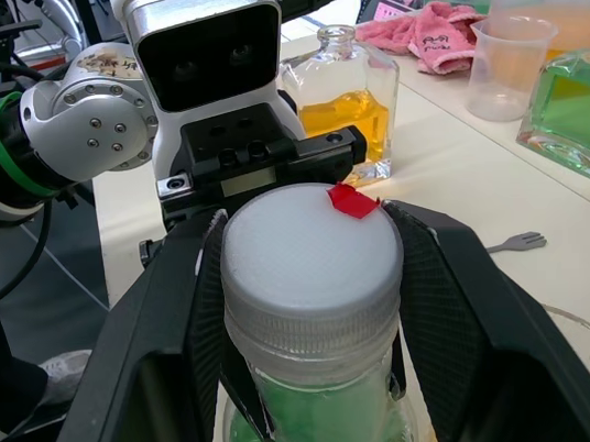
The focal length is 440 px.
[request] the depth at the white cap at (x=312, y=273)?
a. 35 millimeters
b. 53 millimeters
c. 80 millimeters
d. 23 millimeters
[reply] c.
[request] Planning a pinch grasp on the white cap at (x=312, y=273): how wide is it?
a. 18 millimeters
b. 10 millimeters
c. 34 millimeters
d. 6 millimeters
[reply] c.
